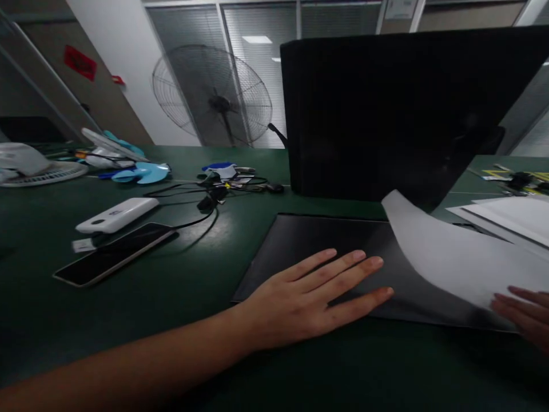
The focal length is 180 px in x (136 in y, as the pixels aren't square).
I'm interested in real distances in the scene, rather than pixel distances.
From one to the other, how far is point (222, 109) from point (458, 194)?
5.835ft

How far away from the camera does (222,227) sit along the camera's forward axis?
439 millimetres

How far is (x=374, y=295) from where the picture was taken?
16.8 cm

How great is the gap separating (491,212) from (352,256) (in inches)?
20.66

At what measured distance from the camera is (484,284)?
20.4 centimetres

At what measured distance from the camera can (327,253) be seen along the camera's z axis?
0.650 feet

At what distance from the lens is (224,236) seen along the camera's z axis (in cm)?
40.6

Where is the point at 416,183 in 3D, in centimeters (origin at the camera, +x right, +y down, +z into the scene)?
(34.5, -7.4, 38.0)

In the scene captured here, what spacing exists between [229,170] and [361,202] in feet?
1.597

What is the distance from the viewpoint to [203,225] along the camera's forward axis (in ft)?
1.469

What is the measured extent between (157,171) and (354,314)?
837 millimetres

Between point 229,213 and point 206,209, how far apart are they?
6.2cm

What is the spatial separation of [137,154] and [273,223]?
35.97 inches

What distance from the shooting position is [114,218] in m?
0.478

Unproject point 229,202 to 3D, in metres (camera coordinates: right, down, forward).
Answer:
(-0.126, -0.012, 0.554)

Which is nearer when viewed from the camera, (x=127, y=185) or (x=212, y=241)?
(x=212, y=241)

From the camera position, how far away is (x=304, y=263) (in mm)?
195

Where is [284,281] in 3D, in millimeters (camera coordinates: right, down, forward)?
(11, 107, 193)

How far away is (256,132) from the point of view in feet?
8.989
